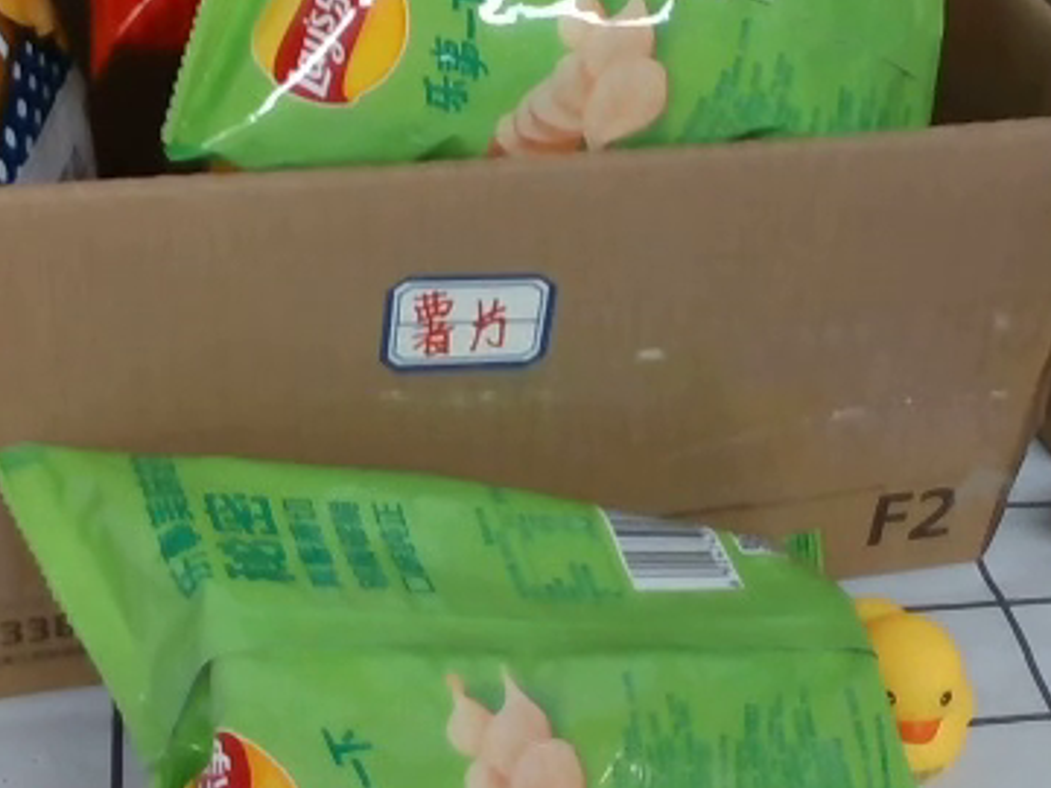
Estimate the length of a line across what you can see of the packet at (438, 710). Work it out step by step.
Real size ≈ 16.4 cm
Edge pixels: (131, 736), (876, 675)
Size in the image = √((876 − 131)² + (736 − 675)²) = 747 px
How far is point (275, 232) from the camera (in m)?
0.368
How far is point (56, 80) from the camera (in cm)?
44.3
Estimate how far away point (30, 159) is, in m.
0.422
